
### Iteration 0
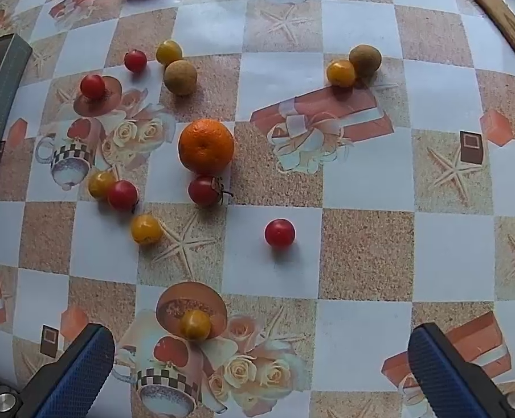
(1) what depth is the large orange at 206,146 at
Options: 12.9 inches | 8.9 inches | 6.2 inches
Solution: 8.9 inches
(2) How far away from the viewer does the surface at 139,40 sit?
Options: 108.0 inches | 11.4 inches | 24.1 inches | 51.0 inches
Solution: 11.4 inches
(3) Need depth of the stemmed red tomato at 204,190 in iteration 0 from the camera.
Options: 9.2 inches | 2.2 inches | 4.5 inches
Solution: 9.2 inches

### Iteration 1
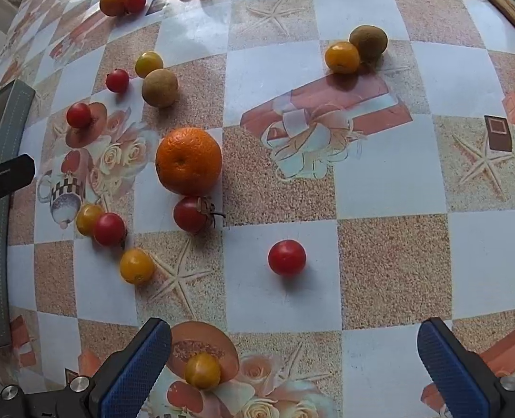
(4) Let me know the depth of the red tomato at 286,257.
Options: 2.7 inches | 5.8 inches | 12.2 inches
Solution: 5.8 inches

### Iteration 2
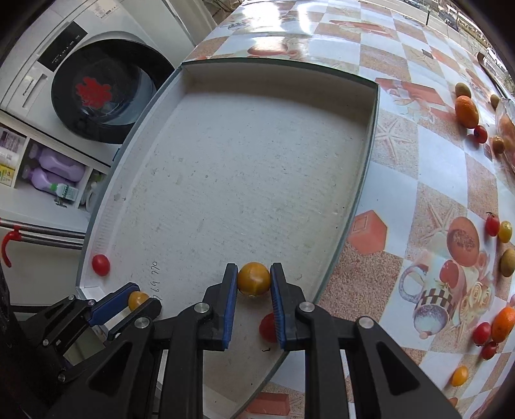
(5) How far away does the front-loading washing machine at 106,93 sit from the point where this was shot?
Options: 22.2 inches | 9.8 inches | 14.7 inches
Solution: 14.7 inches

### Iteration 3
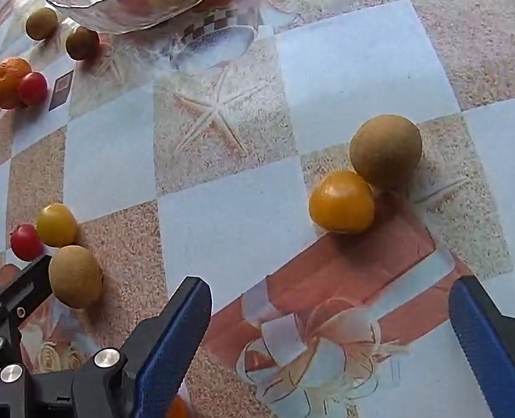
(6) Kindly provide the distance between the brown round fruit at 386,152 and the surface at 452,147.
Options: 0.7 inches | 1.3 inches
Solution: 1.3 inches
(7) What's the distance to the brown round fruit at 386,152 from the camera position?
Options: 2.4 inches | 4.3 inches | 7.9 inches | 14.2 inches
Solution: 4.3 inches
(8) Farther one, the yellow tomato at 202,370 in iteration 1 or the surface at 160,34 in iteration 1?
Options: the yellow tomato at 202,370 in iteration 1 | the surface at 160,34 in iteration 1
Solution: the surface at 160,34 in iteration 1
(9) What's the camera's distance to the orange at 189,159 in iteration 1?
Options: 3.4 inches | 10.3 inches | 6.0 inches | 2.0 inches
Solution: 6.0 inches

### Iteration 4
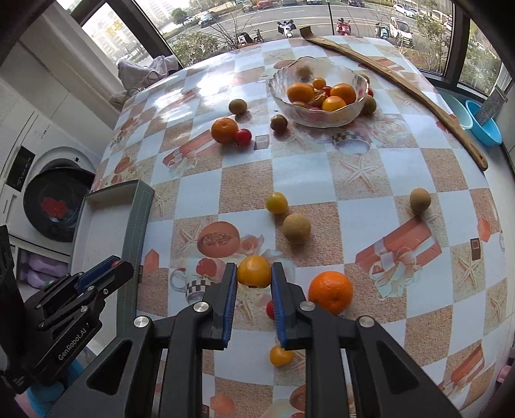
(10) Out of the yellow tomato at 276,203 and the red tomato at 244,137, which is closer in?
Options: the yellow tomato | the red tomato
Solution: the yellow tomato
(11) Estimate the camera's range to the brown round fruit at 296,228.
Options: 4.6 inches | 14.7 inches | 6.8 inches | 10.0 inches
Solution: 6.8 inches

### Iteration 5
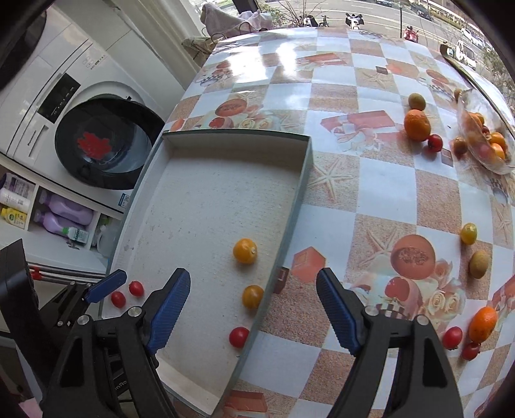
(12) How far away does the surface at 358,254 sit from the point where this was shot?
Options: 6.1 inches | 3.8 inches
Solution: 6.1 inches
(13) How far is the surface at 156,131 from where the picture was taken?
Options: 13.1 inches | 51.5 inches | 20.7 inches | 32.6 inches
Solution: 20.7 inches
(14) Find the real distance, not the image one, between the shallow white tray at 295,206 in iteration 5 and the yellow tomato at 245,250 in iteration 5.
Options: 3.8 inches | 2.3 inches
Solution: 2.3 inches
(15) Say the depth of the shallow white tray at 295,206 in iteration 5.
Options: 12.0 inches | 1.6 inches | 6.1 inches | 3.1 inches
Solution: 6.1 inches
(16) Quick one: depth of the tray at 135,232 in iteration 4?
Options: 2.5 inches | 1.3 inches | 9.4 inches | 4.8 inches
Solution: 9.4 inches
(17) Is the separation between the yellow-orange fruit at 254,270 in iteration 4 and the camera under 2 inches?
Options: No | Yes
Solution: No
